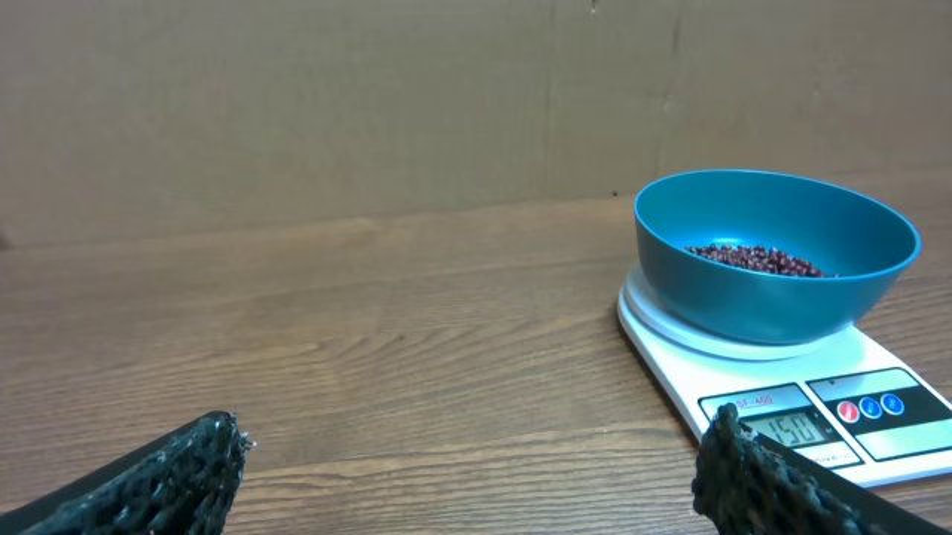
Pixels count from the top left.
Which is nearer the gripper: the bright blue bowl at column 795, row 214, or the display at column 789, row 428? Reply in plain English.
Of the bright blue bowl at column 795, row 214 and the display at column 789, row 428, the manipulator's fingertips sit nearer to the display.
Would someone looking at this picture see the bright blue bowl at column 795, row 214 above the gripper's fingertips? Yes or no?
Yes.
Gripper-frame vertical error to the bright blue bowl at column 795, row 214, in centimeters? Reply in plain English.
For the arm to point straight at the bright blue bowl at column 795, row 214, its up/down shift in the gripper's frame is 5.6cm down.
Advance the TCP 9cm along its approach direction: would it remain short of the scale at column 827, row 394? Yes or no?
yes
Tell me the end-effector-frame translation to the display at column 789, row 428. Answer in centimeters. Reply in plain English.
In the end effector's own frame, reaching the display at column 789, row 428 takes a move of 17.9cm to the right, 13.2cm down and 13.7cm forward.
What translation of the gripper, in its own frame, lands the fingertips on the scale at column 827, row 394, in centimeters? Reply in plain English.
In the gripper's own frame, the offset from the fingertips to the scale at column 827, row 394 is 21.5cm to the right, 12.6cm down and 15.9cm forward.
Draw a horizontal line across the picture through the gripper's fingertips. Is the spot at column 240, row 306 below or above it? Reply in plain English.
In the picture, the spot at column 240, row 306 is above the gripper's fingertips.
